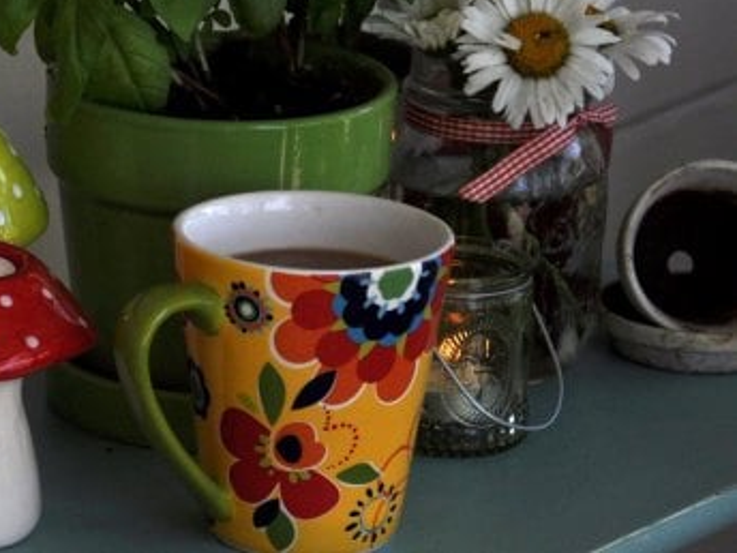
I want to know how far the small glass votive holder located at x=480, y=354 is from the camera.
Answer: 44.7in
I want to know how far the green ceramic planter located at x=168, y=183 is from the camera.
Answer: 42.7in
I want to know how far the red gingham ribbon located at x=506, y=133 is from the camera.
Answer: 45.8in
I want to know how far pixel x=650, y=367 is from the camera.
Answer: 47.5in
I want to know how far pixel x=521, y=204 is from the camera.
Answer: 46.5in
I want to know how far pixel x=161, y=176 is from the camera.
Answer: 42.7in
